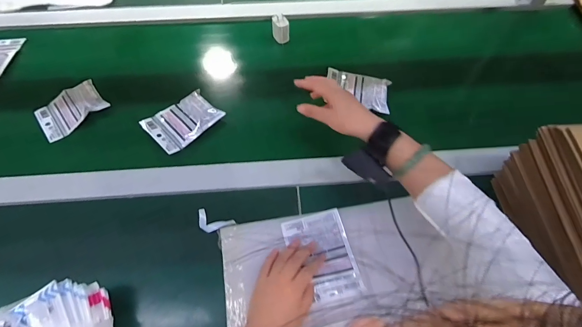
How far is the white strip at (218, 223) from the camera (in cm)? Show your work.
Edges: (198, 209), (236, 224)
Physical size ≈ 6.7 cm
Size in pixels = √((236 - 198)² + (224 - 209)²) = 41 px
Focal length ≈ 310 px
Distance = focal length × physical size / size in pixels = 310 × 6.7 / 41 = 50.7 cm
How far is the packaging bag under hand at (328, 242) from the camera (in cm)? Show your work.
Edges: (307, 215), (336, 299)
Physical size ≈ 13.9 cm
Size in pixels = √((336 - 307)² + (299 - 215)²) = 89 px
Distance = focal length × physical size / size in pixels = 310 × 13.9 / 89 = 48.4 cm
